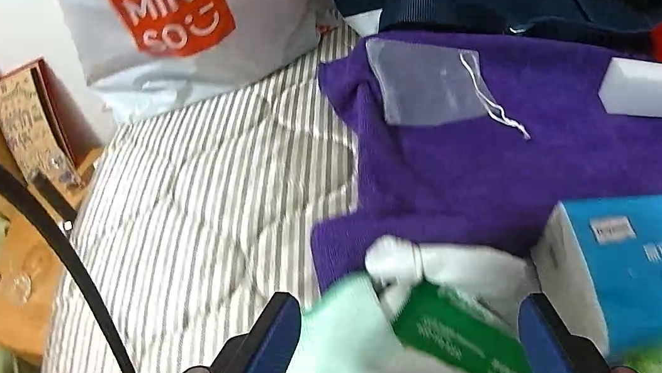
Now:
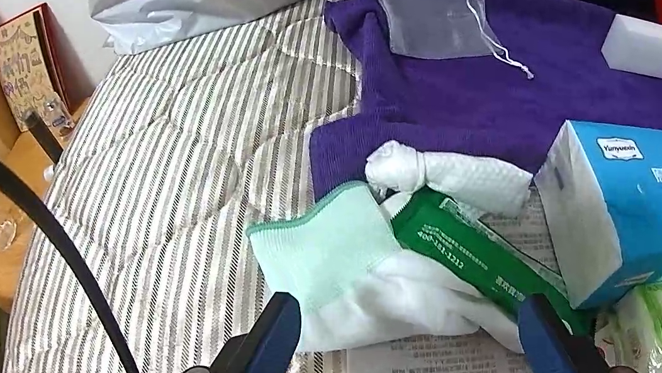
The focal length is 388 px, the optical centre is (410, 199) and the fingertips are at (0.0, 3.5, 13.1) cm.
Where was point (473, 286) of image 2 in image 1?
out of view
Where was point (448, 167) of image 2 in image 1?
[444, 259]
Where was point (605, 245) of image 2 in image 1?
[596, 329]
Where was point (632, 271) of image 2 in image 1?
[621, 350]
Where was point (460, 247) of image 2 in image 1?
[458, 336]
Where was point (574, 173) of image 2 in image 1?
[567, 257]
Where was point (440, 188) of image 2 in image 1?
[437, 279]
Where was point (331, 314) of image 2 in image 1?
out of view
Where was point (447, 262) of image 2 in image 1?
[445, 354]
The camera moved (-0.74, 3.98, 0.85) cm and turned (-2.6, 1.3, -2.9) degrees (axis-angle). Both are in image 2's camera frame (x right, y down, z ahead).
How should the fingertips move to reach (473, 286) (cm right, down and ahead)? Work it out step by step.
In image 1: out of view, so can't triangulate
Estimated depth ≈ 17.3 cm
Right of the camera ≈ 2.9 cm
Down from the camera ≈ 4.0 cm
From the fingertips = (right, down, depth) - fingertips = (2.9, 4.0, 17.3) - (0.0, 3.5, 13.1) = (2.9, 0.5, 4.2) cm
Between the fingers? no
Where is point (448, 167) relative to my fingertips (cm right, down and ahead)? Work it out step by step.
In image 1: (444, 259)
Lens distortion: small
Corrected for the turn = (444, 259) rotated by (2.6, -1.3, 2.9) degrees = (432, 242)
Shift in y = 242 - 167 = 75 px
Pixels from centre = 242 - 199 = 43 px
Depth = (focal length × move down - pixels from centre × move ahead) / shift = (388 × 3.98 - 43 × 0.85) / 75 = (1544.24 - 36.55) / 75 = 1507.69 / 75 = 20.1 cm
Right of the camera = (x - centre x) × depth / focal length = (448 - 410) × 20.1 / 388 = 2.0 cm
Down from the camera = (y - centre y) × depth / focal length = (167 - 199) × 20.1 / 388 = -1.7 cm
From the fingertips = (right, down, depth) - fingertips = (2.0, -1.7, 20.1) - (0.0, 3.5, 13.1) = (2.0, -5.2, 7.0) cm
Between the fingers? no
